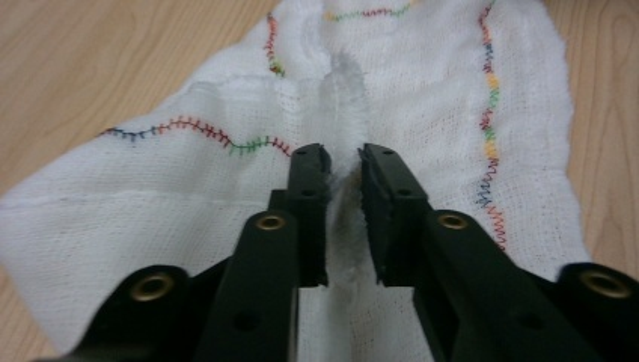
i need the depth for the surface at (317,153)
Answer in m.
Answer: Measured from the camera, the surface at (317,153) is 0.101 meters away.
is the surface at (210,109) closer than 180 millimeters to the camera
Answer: Yes
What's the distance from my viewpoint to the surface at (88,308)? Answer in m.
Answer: From where the picture was taken, the surface at (88,308) is about 0.099 meters away.
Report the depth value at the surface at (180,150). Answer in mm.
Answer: The z-distance from the camera to the surface at (180,150) is 119 millimeters.
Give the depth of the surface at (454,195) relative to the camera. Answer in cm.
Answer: Along the camera's viewing axis, the surface at (454,195) is 11.3 centimeters out.
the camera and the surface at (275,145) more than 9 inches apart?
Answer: No
